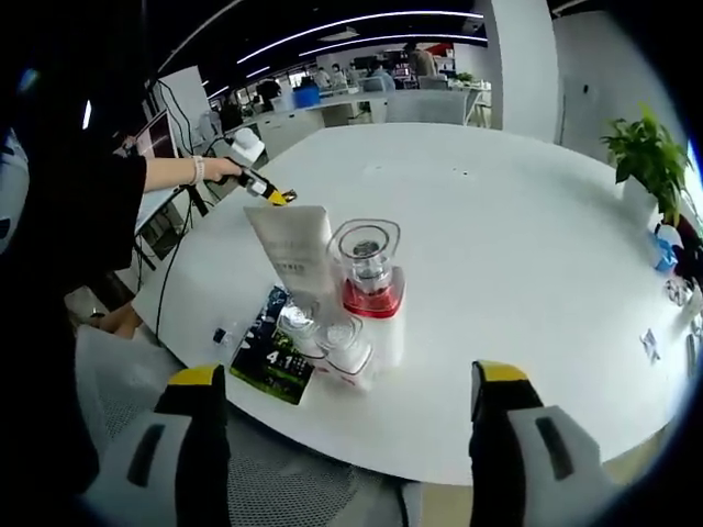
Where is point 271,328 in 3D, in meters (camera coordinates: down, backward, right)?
(0.086, -0.284, -0.101)

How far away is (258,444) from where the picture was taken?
18.3 cm

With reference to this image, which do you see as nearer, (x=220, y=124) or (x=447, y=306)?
(x=447, y=306)

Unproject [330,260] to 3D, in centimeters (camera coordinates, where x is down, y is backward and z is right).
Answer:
(-0.1, -13.6, -1.1)

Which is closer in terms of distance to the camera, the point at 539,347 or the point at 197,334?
the point at 539,347

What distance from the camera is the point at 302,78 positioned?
12.018ft

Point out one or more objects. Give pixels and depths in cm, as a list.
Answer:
- flat dark leaflet (269,354): 25.8 cm
- red-collared bottle (371,288): 13.5 cm
- white tube (288,250): 14.3 cm

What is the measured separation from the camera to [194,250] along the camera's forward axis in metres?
0.47

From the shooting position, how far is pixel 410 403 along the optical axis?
19.3 cm

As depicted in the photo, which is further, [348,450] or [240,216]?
[240,216]

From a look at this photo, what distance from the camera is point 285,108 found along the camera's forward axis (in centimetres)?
238.9

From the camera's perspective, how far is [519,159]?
0.52 m

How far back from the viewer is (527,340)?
0.20 m

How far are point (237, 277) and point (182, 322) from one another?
136 millimetres

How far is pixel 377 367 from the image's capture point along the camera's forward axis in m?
0.21

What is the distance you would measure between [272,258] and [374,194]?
366 millimetres

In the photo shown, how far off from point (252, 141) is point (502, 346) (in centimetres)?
54.5

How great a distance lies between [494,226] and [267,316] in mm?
393
